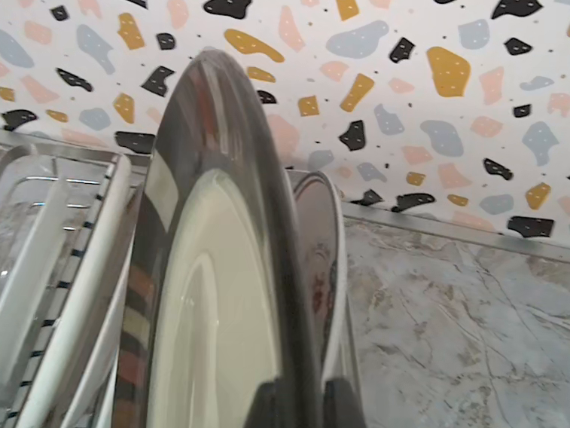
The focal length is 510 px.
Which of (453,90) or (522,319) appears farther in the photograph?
(522,319)

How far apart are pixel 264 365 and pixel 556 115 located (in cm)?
50.6

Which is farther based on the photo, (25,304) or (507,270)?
(507,270)

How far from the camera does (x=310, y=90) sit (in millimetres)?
546

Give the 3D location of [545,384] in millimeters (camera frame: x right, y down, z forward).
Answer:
(254, 149, 516)

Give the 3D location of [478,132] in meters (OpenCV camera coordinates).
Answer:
(0.217, -0.087, 0.551)

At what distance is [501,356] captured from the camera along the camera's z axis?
0.527 m

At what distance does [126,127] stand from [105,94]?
4.7cm

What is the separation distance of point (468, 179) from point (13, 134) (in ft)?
1.848

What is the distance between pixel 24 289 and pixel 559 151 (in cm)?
52.8

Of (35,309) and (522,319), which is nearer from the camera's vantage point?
(35,309)

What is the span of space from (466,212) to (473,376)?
199 mm

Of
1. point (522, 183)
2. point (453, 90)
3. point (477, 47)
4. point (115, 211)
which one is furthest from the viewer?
point (522, 183)

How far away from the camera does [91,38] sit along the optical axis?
21.12 inches

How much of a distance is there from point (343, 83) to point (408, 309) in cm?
23.2

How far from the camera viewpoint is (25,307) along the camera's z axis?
32.6 cm

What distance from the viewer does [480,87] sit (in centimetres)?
50.9

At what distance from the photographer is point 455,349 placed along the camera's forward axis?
0.528 meters

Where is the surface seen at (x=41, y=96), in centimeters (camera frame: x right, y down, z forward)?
(-29.1, -13.6, 60.4)

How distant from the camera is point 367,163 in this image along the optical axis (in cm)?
60.6

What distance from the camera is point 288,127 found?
58.7 cm

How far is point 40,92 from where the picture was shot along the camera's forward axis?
1.972 feet

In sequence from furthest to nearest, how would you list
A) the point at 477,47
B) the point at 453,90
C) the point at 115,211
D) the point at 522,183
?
the point at 522,183 > the point at 453,90 > the point at 477,47 > the point at 115,211
